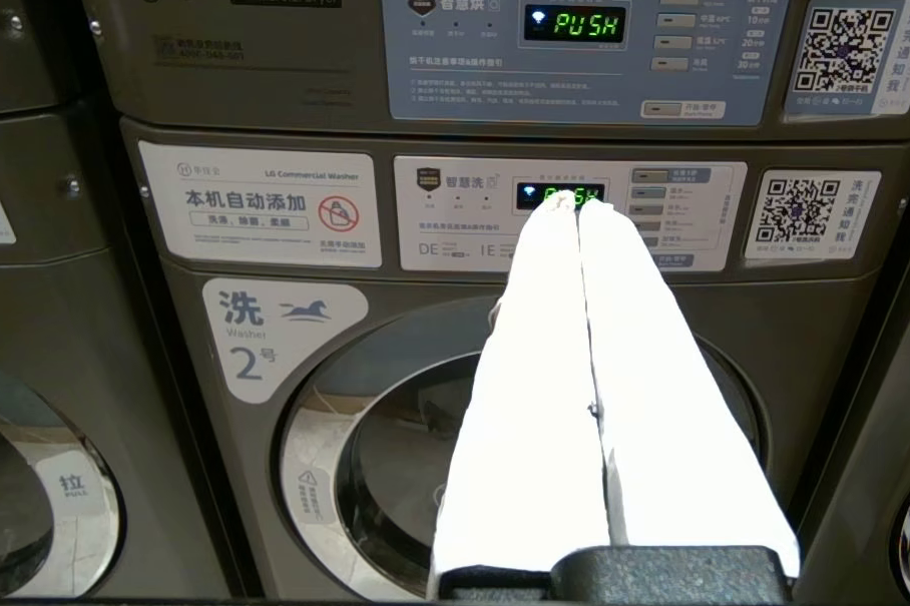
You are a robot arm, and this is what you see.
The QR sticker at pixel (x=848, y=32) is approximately 0.061 m in width.
